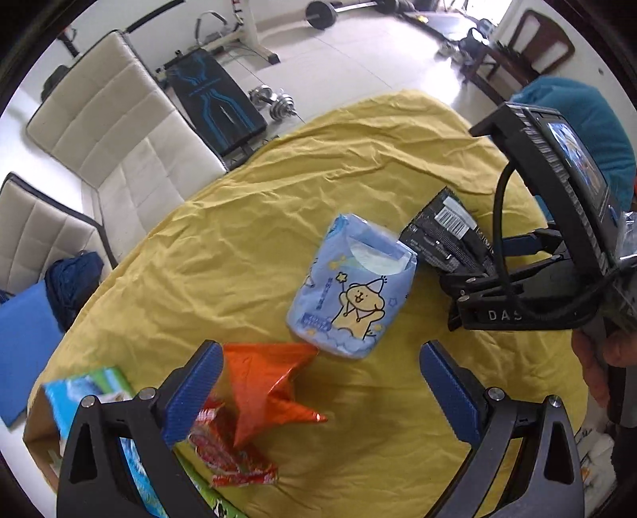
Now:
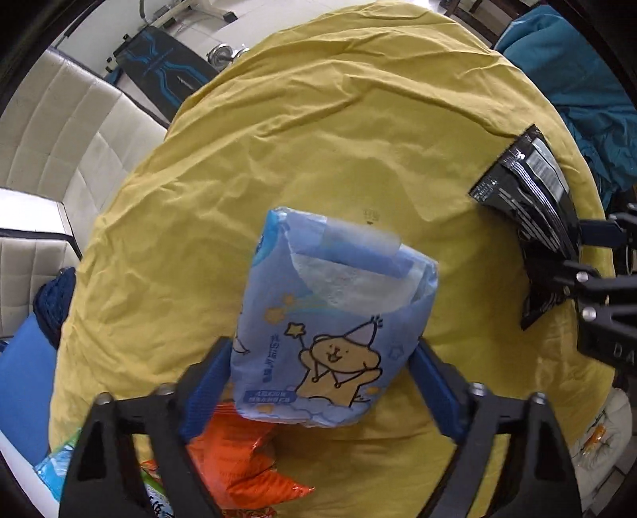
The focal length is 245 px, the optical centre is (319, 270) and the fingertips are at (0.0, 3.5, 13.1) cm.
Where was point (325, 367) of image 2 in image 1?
[352, 305]
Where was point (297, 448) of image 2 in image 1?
[312, 387]
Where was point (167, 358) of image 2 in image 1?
[232, 304]
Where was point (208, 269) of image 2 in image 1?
[283, 247]
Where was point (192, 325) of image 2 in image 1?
[262, 282]
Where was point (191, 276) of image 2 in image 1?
[270, 250]
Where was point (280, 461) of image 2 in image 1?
[298, 397]
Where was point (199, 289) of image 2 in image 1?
[273, 259]
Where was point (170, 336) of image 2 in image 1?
[241, 288]
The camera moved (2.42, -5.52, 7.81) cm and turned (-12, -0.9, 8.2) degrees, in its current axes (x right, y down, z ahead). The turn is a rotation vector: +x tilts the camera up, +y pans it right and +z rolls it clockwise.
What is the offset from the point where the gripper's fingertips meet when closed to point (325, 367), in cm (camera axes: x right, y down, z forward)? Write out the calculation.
In image 1: (352, 305)
Lens distortion: small
Corrected for the turn = (352, 305) rotated by (12, 0.9, -8.2) degrees = (357, 248)
Disparity in y = 248 - 367 = -119 px
Pixels from centre = 248 - 270 = -22 px
Depth = (focal length · move down - pixels from centre · move ahead) / disparity = (245 · (-5.52) - (-22) · 7.81) / (-119) = (-1352.4 - (-171.82)) / (-119) = -1180.58 / (-119) = 9.9 cm
Right of the camera ≈ 0.2 cm
Down from the camera ≈ 4.2 cm
Offset = (right, down, depth) - fingertips = (0.2, 4.2, 9.9) - (0.0, 3.5, 13.1) = (0.2, 0.7, -3.2) cm
Between the fingers? maybe
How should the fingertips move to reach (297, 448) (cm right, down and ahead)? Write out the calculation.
In image 1: (312, 387)
Lens distortion: too large to triangulate
Estimated depth ≈ 12.6 cm
Right of the camera ≈ -1.4 cm
Down from the camera ≈ 11.5 cm
Offset = (right, down, depth) - fingertips = (-1.4, 11.5, 12.6) - (0.0, 3.5, 13.1) = (-1.4, 8.0, -0.5) cm
Between the fingers? no
